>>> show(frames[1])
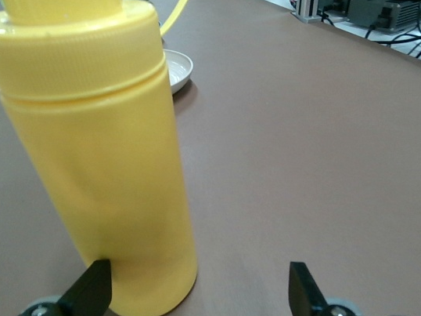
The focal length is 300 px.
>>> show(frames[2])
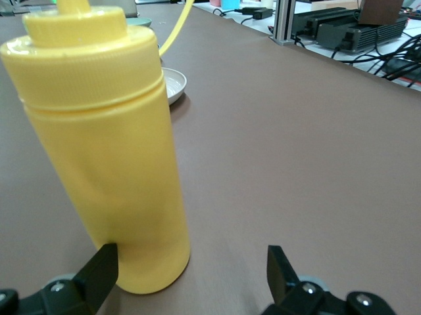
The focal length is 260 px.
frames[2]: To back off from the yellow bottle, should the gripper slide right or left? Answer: Right.
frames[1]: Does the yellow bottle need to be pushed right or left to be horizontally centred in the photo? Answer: Right.
